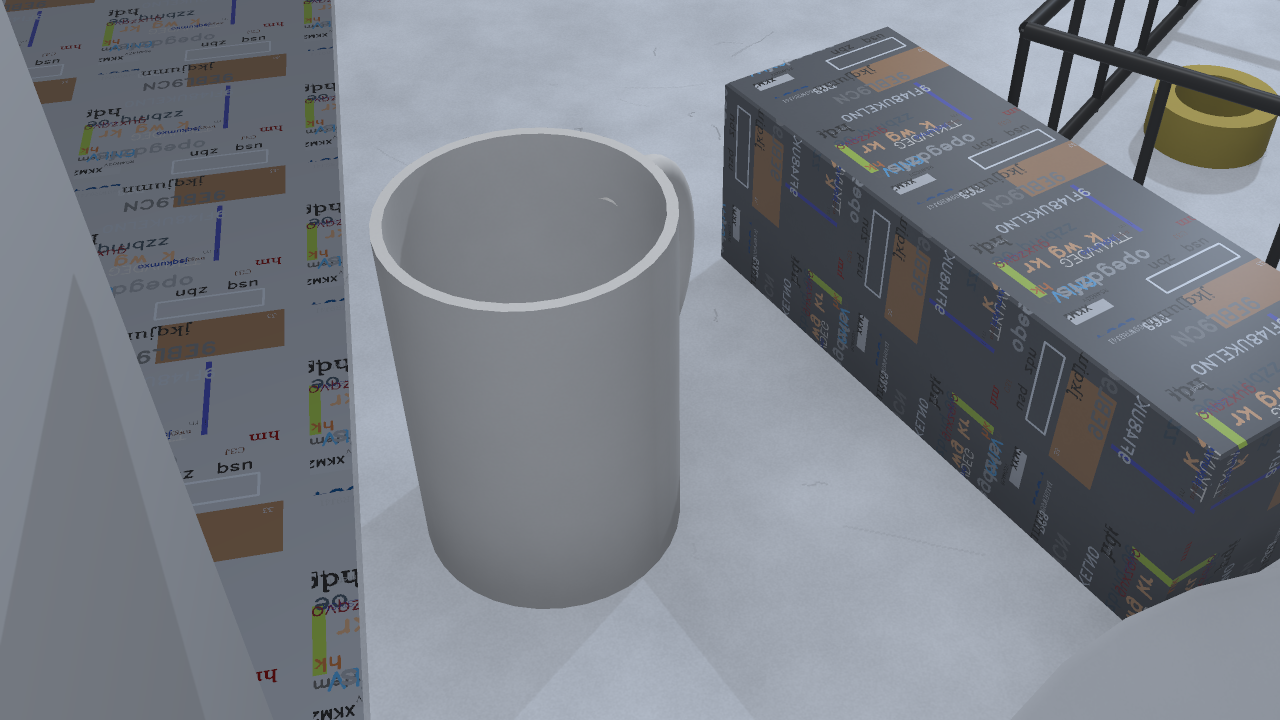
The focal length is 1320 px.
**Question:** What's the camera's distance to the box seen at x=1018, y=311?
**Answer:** 13.9 in.

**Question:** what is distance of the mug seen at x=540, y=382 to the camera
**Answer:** 12.4 in.

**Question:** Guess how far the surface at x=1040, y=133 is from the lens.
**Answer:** 16.2 in.

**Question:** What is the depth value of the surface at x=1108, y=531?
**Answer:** 14.0 in.

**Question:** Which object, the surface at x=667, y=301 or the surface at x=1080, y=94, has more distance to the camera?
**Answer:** The surface at x=1080, y=94.

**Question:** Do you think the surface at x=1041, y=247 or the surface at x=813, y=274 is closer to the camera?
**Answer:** The surface at x=1041, y=247.

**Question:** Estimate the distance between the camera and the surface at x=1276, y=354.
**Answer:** 13.2 in.

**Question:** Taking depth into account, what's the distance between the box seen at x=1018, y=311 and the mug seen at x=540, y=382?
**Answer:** 5.2 in.

